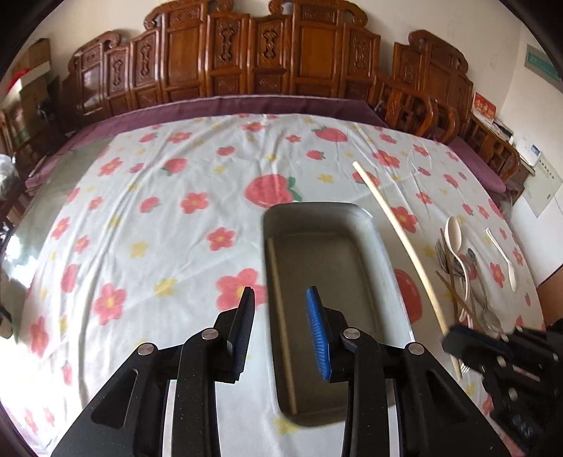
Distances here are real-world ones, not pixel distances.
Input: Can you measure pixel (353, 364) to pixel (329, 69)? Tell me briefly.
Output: Approximately 1237mm.
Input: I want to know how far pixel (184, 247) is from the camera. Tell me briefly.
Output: Somewhere near 249mm.
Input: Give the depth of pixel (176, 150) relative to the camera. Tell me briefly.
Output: Somewhere near 377mm.
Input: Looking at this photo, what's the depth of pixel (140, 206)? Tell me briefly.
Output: It's roughly 286mm from the lens.
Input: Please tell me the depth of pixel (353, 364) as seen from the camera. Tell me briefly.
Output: It's about 67mm away.
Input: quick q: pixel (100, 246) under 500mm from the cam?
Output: yes
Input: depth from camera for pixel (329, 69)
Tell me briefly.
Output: It's 851mm away.
